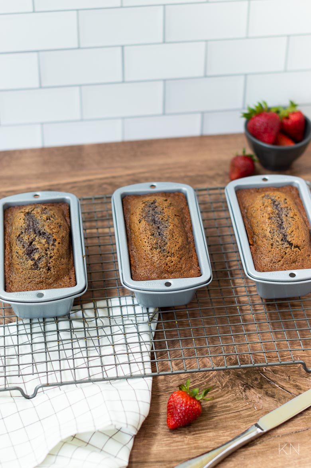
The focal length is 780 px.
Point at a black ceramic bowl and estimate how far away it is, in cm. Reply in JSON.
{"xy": [278, 152], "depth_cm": 92.0}
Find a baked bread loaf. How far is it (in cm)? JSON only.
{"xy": [160, 237], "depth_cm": 80.7}
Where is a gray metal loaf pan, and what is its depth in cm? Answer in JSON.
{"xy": [161, 286], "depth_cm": 76.7}
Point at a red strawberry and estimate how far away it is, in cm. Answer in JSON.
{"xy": [184, 405], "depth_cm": 72.4}
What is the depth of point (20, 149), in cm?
98.0
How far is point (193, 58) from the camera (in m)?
0.936
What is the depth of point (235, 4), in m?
0.901
